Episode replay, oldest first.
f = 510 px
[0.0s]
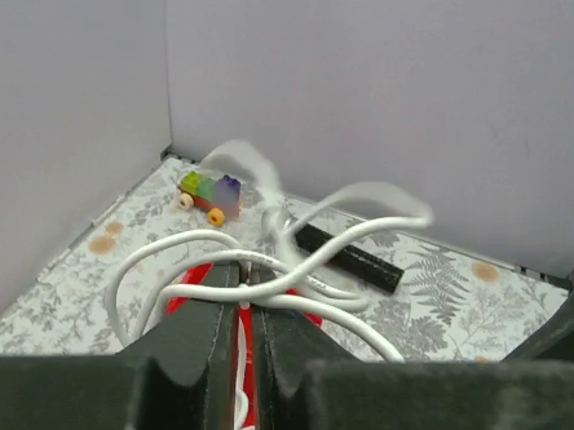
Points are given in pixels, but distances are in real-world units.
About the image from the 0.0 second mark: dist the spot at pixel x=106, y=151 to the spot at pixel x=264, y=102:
0.272 m.
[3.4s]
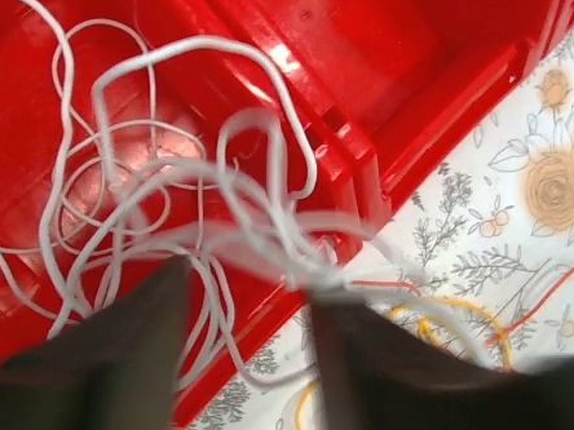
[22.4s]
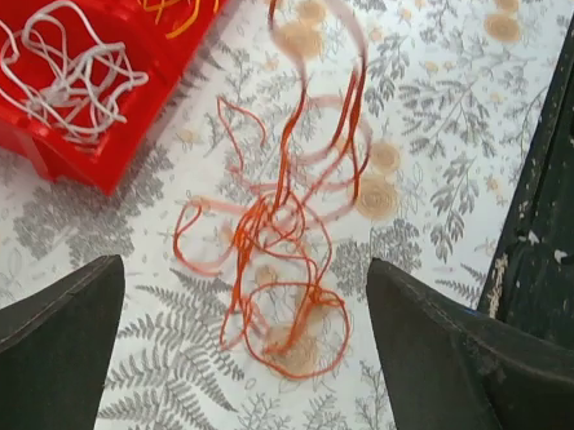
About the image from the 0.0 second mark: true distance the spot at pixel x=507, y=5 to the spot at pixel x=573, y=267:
0.440 m.
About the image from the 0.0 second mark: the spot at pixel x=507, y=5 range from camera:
0.654 m.
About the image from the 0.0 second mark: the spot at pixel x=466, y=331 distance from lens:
0.721 m.
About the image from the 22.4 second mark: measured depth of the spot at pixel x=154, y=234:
0.379 m.
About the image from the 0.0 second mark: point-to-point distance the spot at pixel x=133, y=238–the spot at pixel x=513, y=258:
0.626 m.
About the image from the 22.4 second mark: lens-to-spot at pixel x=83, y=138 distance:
0.361 m.
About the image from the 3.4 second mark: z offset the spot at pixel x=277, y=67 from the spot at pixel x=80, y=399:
0.103 m.
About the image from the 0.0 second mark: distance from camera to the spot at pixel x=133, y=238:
0.777 m.
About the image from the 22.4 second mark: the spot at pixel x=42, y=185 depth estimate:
0.377 m.
